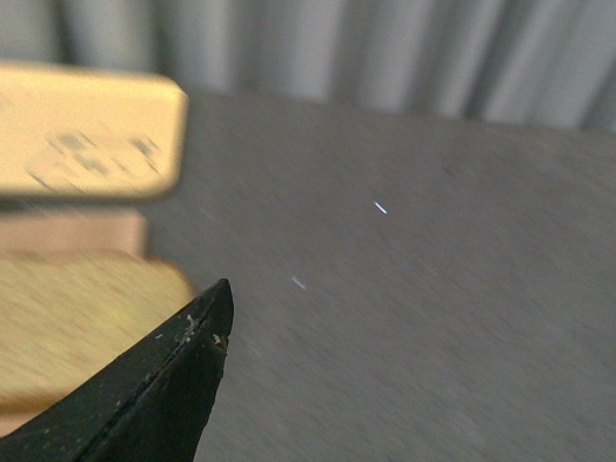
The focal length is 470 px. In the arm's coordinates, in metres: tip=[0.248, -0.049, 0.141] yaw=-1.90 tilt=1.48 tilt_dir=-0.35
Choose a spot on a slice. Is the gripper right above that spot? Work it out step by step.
Slice: at (74, 312)
Going straight down, the gripper lands: below the picture
Gap right in the picture ≈ -0.158 m
Gap up in the picture ≈ 0.130 m
Picture right, in the arm's axes = (cos(yaw), sin(yaw)) = (cos(-1.90), sin(-1.90)) = (-0.323, -0.946)
Picture up, in the arm's axes = (-sin(yaw), cos(yaw)) = (0.946, -0.323)
Move = gap right * picture right + gap up * picture up = -0.158 * (-0.323, -0.946) + 0.130 * (0.946, -0.323) = (0.174, 0.107) m
Target = tip + move = (0.248, -0.049) + (0.174, 0.107) = (0.422, 0.058) m
Distance to move = sqrt(0.174^2 + 0.107^2) = 0.204 m
Lined up (within 0.02 m)? 0.204 >= 0.02, so no
